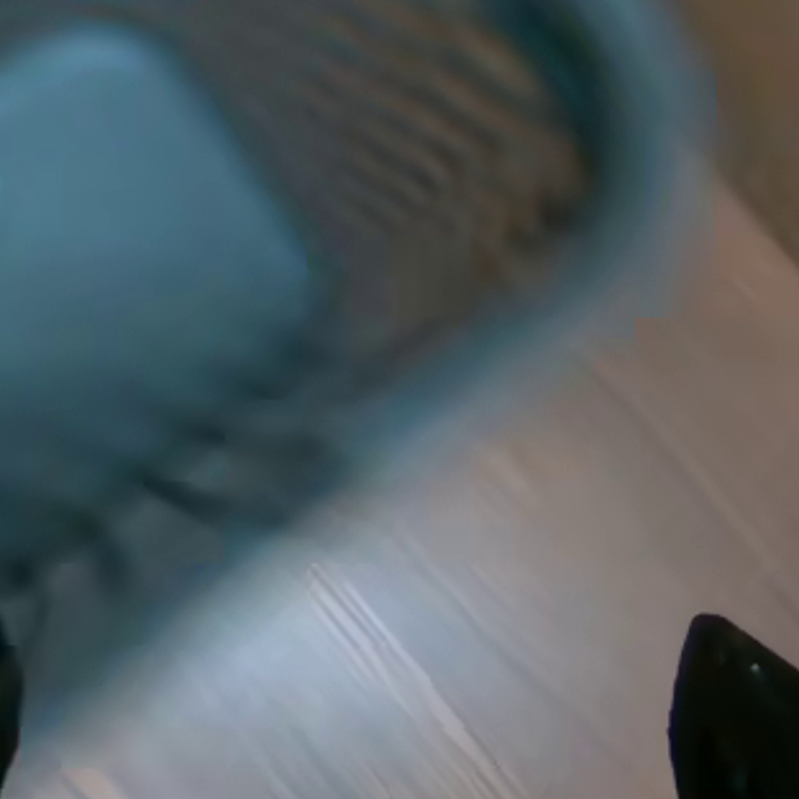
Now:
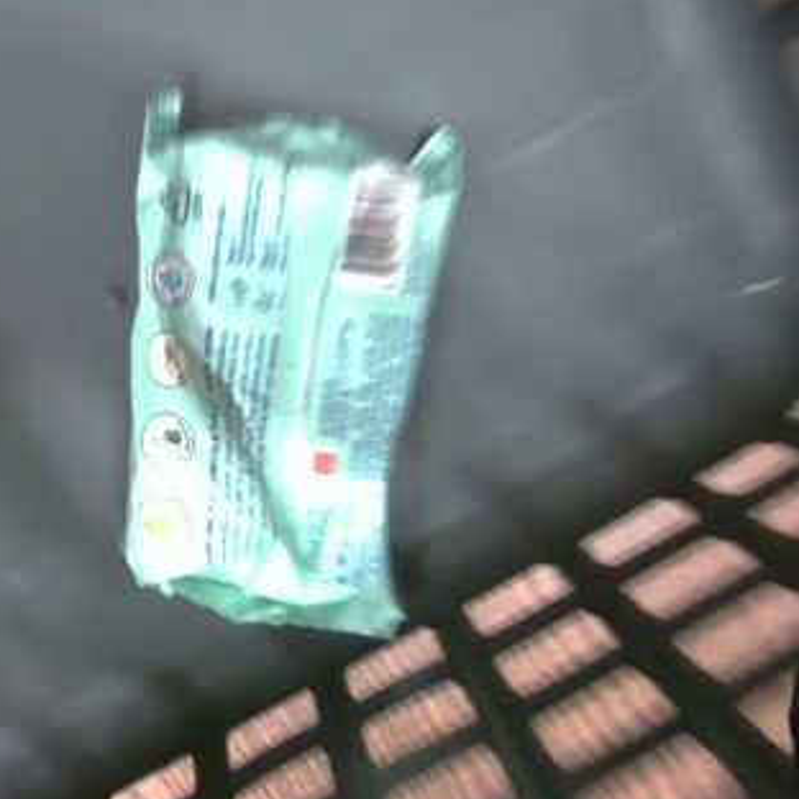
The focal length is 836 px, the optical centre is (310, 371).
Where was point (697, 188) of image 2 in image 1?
[265, 263]
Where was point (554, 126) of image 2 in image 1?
[186, 243]
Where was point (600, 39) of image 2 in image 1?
[201, 202]
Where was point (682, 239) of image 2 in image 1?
[262, 288]
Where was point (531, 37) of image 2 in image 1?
[167, 205]
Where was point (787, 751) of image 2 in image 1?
on the gripper
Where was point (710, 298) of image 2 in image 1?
[283, 314]
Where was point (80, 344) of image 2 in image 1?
out of view
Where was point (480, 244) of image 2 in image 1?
[159, 302]
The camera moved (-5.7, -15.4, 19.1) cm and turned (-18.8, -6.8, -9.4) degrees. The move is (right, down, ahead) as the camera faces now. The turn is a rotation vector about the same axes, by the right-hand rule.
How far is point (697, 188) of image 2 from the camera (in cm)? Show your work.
Match in image 1: (265, 263)
Lens distortion: small
Corrected for the turn = (265, 263) rotated by (18.8, 6.8, 9.4) degrees = (410, -37)
Shift in x = 410 - 697 = -287 px
Pixels from centre = 410 - 310 = 100 px
Depth = (focal length * move right - pixels from centre * move ahead) / shift = (836 * (-5.7) - 100 * 19.1) / (-287) = (-4765.2 - 1910) / (-287) = -6675.2 / (-287) = 23.3 cm
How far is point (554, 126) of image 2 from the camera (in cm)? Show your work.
Match in image 1: (186, 243)
Lens distortion: small
Corrected for the turn = (186, 243) rotated by (18.8, 6.8, 9.4) degrees = (327, -74)
Shift in x = 327 - 554 = -227 px
Pixels from centre = 327 - 310 = 17 px
Depth = (focal length * move right - pixels from centre * move ahead) / shift = (836 * (-5.7) - 17 * 19.1) / (-227) = (-4765.2 - 324.7) / (-227) = -5089.9 / (-227) = 22.4 cm
